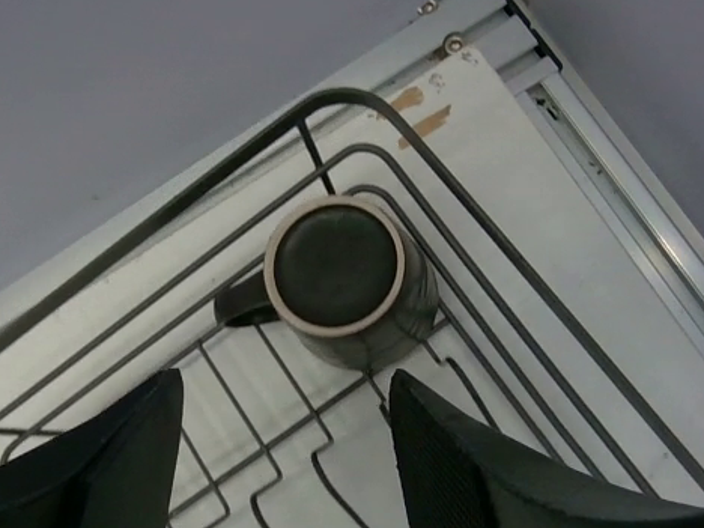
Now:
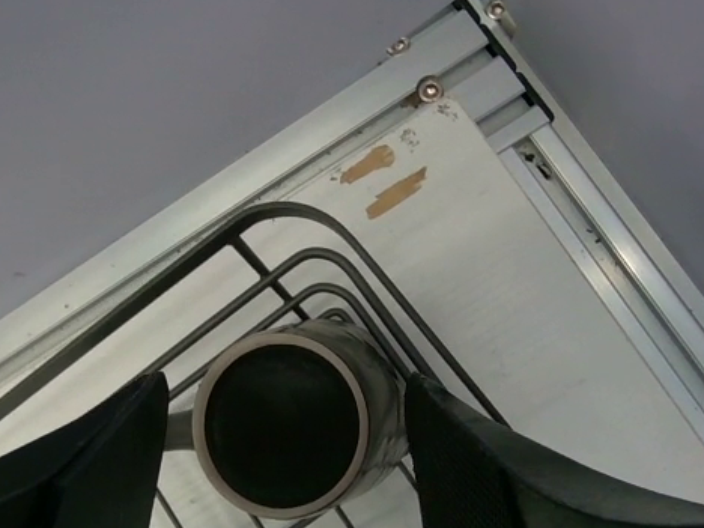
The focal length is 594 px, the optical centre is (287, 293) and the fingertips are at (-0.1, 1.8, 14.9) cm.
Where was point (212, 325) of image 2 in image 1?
[268, 212]
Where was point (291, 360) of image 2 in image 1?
[344, 213]
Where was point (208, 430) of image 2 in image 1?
[276, 271]
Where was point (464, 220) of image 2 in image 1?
[483, 148]
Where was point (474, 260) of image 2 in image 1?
[492, 182]
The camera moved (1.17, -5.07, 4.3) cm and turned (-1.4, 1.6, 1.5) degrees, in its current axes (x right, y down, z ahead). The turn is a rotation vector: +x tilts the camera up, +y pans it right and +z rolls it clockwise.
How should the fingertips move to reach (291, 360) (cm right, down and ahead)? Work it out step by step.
In image 1: (344, 213)
Lens distortion: small
Corrected for the turn = (344, 213) rotated by (1.4, -1.6, -1.5) degrees = (325, 197)
Disparity in y = 197 - 360 = -163 px
Pixels from centre = 197 - 293 = -96 px
Depth = (focal length × move down - pixels from centre × move ahead) / disparity = (594 × (-5.07) - (-96) × 4.3) / (-163) = (-3011.58 - (-412.8)) / (-163) = -2598.78 / (-163) = 15.9 cm
Right of the camera = (x - centre x) × depth / focal length = (291 - 287) × 15.9 / 594 = 0.1 cm
Down from the camera = (y - centre y) × depth / focal length = (360 - 293) × 15.9 / 594 = 1.8 cm
From the fingertips = (right, down, depth) - fingertips = (0.1, 1.8, 15.9) - (-0.1, 1.8, 14.9) = (0.2, 0.0, 1.0) cm
Is that point where the fingertips would close? maybe
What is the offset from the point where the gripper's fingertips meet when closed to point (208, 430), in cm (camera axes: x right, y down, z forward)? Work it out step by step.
In image 1: (276, 271)
Lens distortion: small
Corrected for the turn = (276, 271) rotated by (1.4, -1.6, -1.5) degrees = (259, 257)
Disparity in y = 257 - 430 = -173 px
Pixels from centre = 257 - 293 = -36 px
Depth = (focal length × move down - pixels from centre × move ahead) / disparity = (594 × (-5.07) - (-36) × 4.3) / (-173) = (-3011.58 - (-154.8)) / (-173) = -2856.78 / (-173) = 16.5 cm
Right of the camera = (x - centre x) × depth / focal length = (208 - 287) × 16.5 / 594 = -2.2 cm
Down from the camera = (y - centre y) × depth / focal length = (430 - 293) × 16.5 / 594 = 3.8 cm
From the fingertips = (right, down, depth) - fingertips = (-2.2, 3.8, 16.5) - (-0.1, 1.8, 14.9) = (-2.1, 2.0, 1.6) cm
Is that point where the fingertips would close? no
